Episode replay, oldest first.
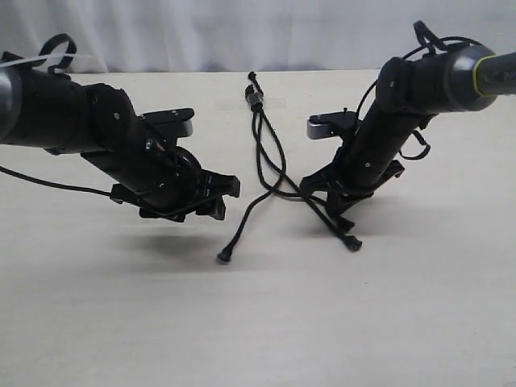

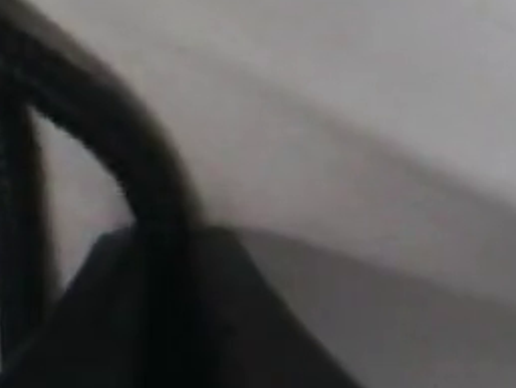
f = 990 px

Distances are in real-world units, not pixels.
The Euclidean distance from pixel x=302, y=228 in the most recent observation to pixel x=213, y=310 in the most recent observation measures 28 mm.
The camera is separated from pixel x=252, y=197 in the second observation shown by 122 mm.
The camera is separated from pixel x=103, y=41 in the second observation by 117 mm.
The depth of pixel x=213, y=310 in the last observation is 98 mm.
